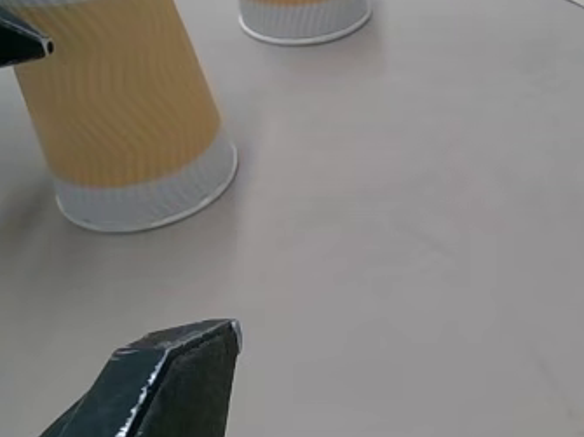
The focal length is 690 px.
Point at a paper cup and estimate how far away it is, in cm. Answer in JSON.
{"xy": [128, 121], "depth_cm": 23.9}
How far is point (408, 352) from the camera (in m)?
0.20
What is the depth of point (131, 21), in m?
0.23
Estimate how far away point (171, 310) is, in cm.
22.4
